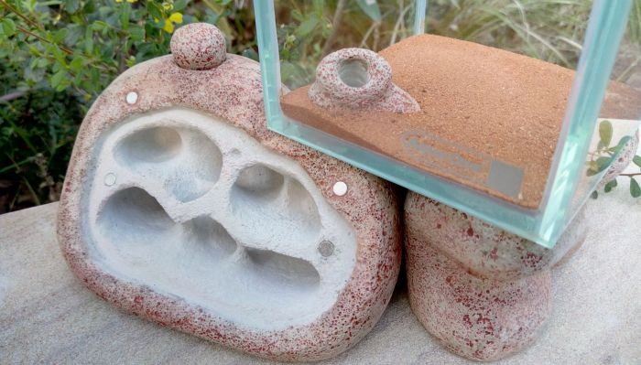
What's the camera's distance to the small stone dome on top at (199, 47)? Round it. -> approx. 0.36 m
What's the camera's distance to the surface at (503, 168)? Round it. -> approx. 0.30 m
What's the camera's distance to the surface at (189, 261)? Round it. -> approx. 0.38 m
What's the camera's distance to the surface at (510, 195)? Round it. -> approx. 0.29 m
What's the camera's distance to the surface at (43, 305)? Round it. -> approx. 0.39 m
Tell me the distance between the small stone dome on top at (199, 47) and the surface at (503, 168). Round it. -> approx. 0.13 m
